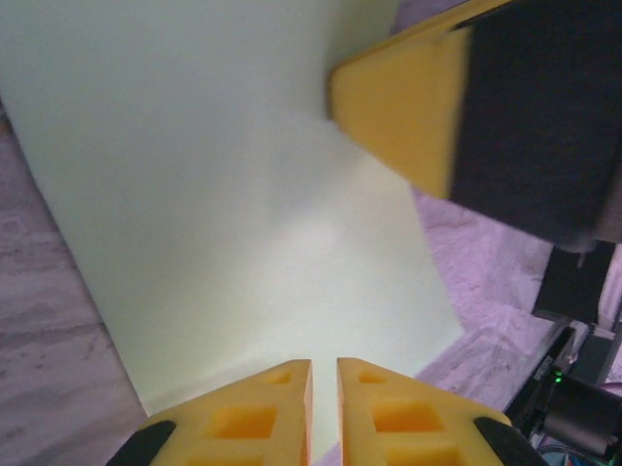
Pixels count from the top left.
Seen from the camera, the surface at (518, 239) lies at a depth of 24.9 centimeters.
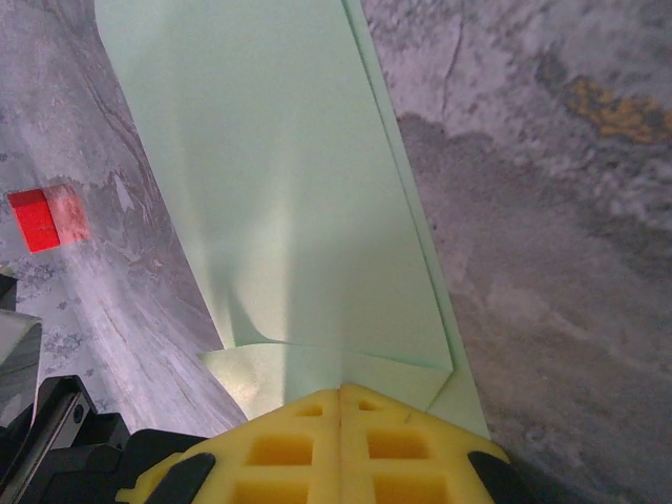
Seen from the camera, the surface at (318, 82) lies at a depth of 6.9 centimeters.
